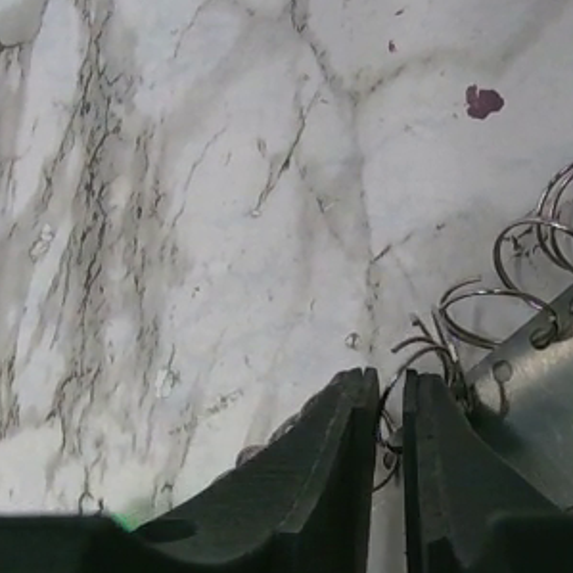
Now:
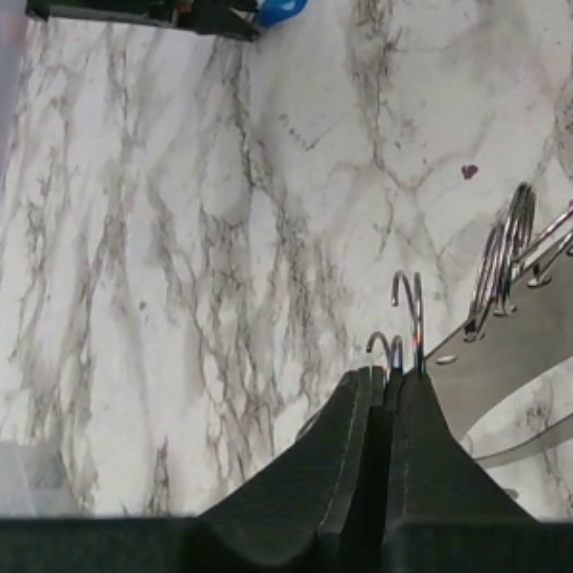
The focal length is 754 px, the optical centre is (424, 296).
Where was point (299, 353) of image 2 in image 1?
[67, 337]
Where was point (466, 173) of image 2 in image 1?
[475, 103]
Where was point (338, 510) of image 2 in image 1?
on the gripper
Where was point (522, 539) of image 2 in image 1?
on the gripper
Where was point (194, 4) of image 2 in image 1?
out of view
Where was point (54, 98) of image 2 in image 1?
out of view
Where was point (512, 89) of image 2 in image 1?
out of view
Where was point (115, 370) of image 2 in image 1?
out of view
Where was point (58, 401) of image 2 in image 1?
out of view
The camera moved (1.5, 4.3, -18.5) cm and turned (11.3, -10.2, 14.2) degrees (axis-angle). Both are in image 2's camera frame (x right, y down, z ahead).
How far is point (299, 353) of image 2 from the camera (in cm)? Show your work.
Same point in image 1: (67, 337)
Lens distortion: small
With the camera's turn undone = (67, 337) rotated by (-11.3, 10.2, -14.2) degrees = (247, 550)
Parallax in y = 550 - 353 = 197 px
Pixels from centre = 550 - 296 = 254 px
Depth = (focal length * move down - pixels from centre * move ahead) / parallax = (754 * 4.3 - 254 * (-18.5)) / 197 = (3242.2 - (-4699)) / 197 = 7941.2 / 197 = 40.3 cm
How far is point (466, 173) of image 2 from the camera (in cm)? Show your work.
Same point in image 1: (475, 103)
Lens distortion: small
With the camera's turn undone = (475, 103) rotated by (-11.3, 10.2, -14.2) degrees = (577, 229)
Parallax in x = 577 - 466 = 111 px
Pixels from centre = 577 - 424 = 153 px
Depth = (focal length * move right - pixels from centre * move ahead) / parallax = (754 * 1.5 - 153 * (-18.5)) / 111 = (1131 - (-2830.5)) / 111 = 3961.5 / 111 = 35.7 cm
